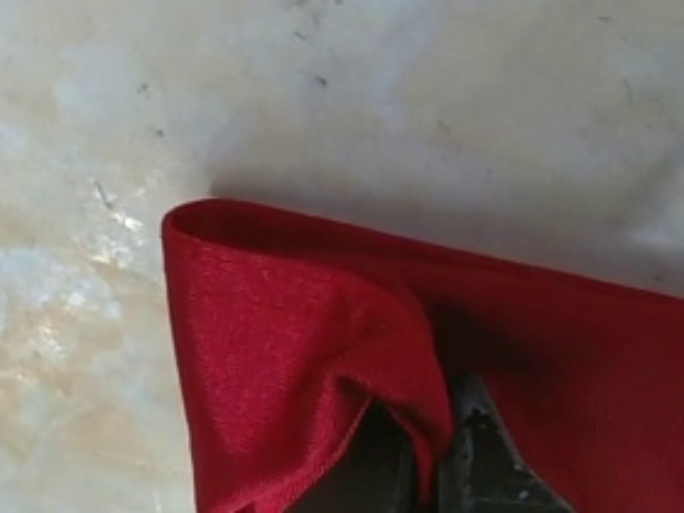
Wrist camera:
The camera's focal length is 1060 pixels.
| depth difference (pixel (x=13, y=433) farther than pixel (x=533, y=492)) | 9.2 centimetres |
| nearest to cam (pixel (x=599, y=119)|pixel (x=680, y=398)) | pixel (x=599, y=119) |
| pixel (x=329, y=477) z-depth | 10.4 centimetres |
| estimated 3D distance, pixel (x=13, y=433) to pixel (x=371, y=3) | 10.8 centimetres |
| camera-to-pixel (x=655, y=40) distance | 11.9 centimetres |
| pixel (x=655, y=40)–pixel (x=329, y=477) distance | 6.1 centimetres |
